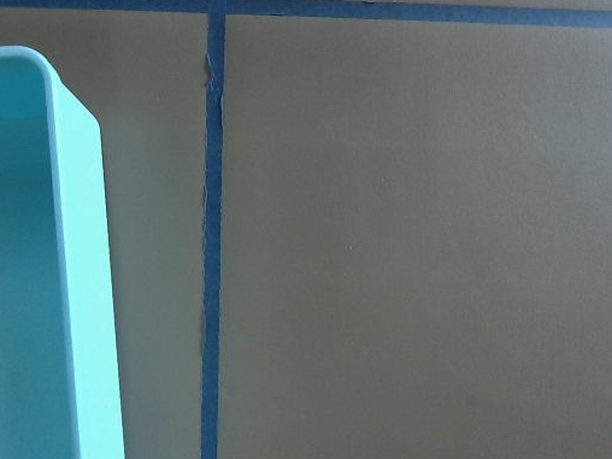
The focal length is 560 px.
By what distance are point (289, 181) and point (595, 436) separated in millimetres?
259

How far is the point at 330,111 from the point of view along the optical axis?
34.0cm

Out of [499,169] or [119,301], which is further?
[499,169]

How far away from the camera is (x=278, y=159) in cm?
33.9

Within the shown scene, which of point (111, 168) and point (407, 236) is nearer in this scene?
point (111, 168)

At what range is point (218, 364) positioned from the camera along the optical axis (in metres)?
0.342

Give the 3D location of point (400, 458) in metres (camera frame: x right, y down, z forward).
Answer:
(0.060, 0.145, 0.358)

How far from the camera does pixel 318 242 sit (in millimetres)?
345

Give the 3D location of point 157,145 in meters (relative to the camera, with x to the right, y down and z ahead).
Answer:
(-0.090, -0.051, 0.330)

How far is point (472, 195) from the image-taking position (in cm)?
35.3

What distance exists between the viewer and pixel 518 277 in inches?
14.16

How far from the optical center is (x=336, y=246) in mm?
346

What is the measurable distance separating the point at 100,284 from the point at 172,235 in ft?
0.174

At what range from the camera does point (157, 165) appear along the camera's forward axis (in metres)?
0.331

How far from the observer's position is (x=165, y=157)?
1.086 feet

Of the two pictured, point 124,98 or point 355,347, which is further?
point 355,347

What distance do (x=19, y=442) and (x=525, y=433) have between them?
1.033 ft

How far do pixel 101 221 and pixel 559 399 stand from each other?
307 mm

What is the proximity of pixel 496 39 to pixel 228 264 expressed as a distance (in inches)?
8.52

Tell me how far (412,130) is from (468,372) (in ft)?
0.515

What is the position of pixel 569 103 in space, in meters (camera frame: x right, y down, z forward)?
(0.165, -0.079, 0.356)
